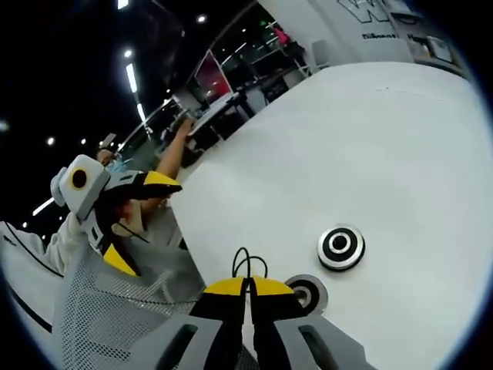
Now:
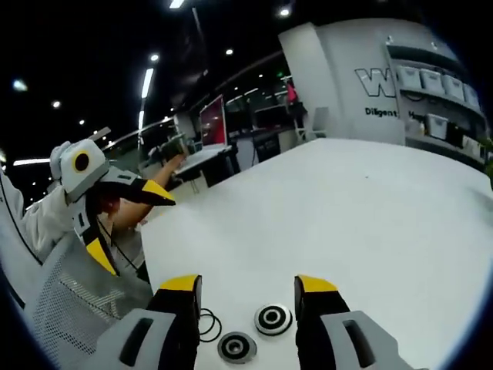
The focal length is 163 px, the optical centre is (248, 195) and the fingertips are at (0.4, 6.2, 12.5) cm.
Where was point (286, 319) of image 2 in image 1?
[359, 243]
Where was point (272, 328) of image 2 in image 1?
[342, 260]
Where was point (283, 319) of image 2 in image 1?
[355, 245]
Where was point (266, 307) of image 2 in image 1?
[330, 232]
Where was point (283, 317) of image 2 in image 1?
[354, 242]
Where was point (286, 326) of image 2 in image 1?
[360, 253]
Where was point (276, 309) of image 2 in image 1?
[344, 232]
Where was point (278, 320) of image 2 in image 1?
[348, 247]
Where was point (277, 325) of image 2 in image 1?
[348, 255]
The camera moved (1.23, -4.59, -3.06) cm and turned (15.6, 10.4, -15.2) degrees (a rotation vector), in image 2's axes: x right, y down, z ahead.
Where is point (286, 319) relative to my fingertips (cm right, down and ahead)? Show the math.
Same point in image 1: (359, 243)
Lens distortion: too large to triangulate
Estimated depth ≈ 13.7 cm
Right of the camera ≈ 4.2 cm
Down from the camera ≈ 13.5 cm
Offset = (right, down, depth) - fingertips = (4.2, 13.5, 13.7) - (0.4, 6.2, 12.5) = (3.8, 7.3, 1.2) cm
Would the fingertips close on that exact spot? no
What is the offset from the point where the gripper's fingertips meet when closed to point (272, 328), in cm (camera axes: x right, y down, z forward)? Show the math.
Same point in image 1: (342, 260)
Lens distortion: too large to triangulate
Estimated depth ≈ 13.2 cm
Right of the camera ≈ 2.6 cm
Down from the camera ≈ 14.4 cm
Offset = (right, down, depth) - fingertips = (2.6, 14.4, 13.2) - (0.4, 6.2, 12.5) = (2.2, 8.2, 0.7) cm
Would the fingertips close on that exact spot? no
